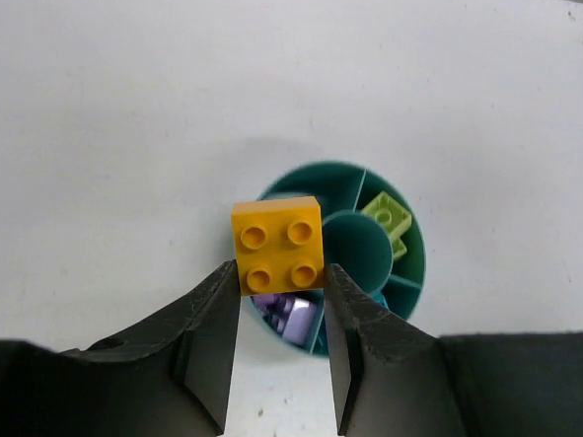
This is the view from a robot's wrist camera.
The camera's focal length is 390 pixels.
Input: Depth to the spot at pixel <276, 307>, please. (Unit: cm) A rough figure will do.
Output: 29cm
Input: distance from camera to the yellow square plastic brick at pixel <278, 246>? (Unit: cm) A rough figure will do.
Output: 14cm
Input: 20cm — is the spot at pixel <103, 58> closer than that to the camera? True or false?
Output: false
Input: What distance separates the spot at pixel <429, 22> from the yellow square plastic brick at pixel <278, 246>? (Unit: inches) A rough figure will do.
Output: 18in
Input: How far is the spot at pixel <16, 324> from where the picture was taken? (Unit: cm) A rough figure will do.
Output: 31cm
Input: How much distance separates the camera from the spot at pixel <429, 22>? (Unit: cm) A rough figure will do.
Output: 47cm
